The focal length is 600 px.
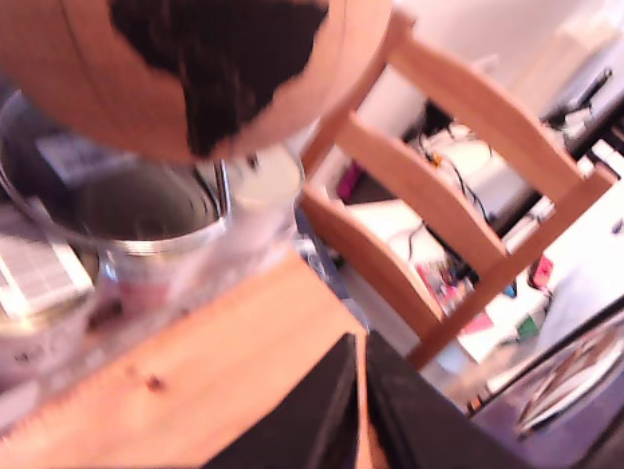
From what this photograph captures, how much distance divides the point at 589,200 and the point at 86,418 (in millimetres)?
554

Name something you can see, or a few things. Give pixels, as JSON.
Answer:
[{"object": "globe", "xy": [172, 11]}]

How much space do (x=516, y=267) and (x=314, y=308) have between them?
28.8 centimetres

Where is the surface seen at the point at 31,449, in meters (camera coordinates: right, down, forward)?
(-0.190, 0.146, 0.428)

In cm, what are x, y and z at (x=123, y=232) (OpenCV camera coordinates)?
(-12.9, -0.2, 42.4)

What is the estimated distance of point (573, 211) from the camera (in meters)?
0.69

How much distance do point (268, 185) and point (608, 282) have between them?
169.6 cm

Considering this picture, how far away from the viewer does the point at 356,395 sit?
114 millimetres

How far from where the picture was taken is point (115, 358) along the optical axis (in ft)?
1.58

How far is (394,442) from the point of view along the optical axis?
90mm

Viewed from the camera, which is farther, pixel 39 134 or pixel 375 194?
pixel 375 194

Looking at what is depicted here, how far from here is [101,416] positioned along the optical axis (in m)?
0.46

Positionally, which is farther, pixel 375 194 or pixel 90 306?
pixel 375 194

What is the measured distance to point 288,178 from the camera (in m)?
0.55

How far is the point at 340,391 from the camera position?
103 mm

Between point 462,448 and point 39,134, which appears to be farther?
point 39,134

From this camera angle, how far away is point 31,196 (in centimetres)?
42.0

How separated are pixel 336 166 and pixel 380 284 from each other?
36.6 centimetres
